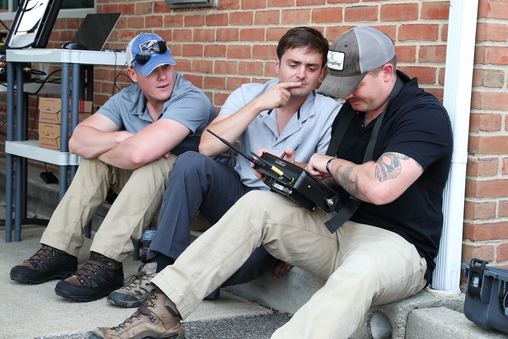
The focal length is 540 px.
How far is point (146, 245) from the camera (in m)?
3.227
